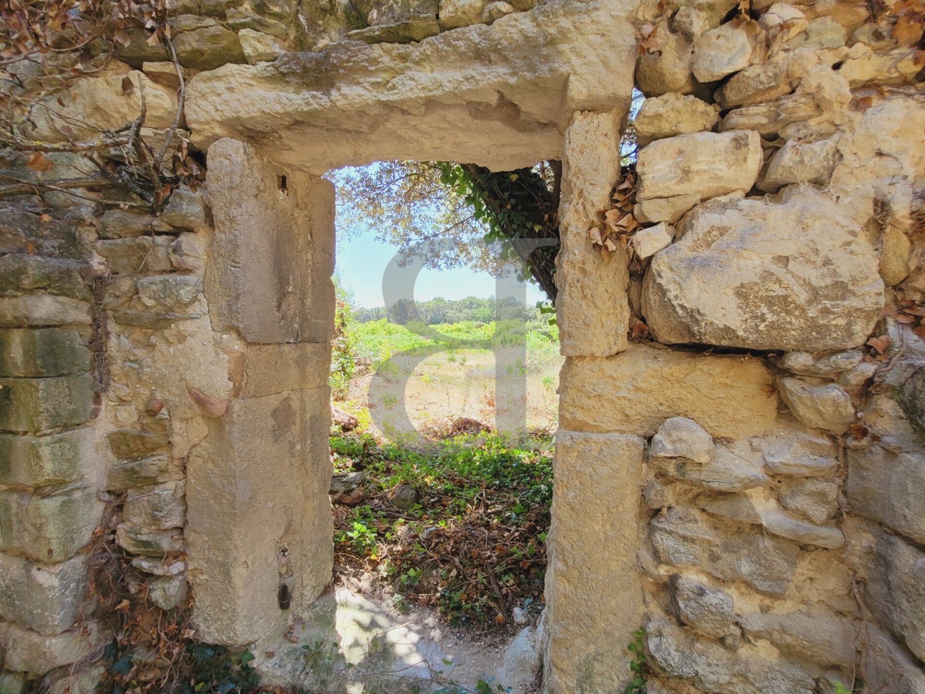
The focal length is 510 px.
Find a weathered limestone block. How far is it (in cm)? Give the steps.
Location: (254, 508)
Edges: (236, 643), (280, 393)
Size in the image = sqrt((280 - 236)^2 + (643 - 393)^2) = 254 px
Real size: about 100.0 cm
Depth = focal length * real size / size in the image = 510 * 100.0 / 254 = 200.8 cm
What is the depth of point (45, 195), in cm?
189.1
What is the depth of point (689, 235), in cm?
153.9
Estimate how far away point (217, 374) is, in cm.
188.9
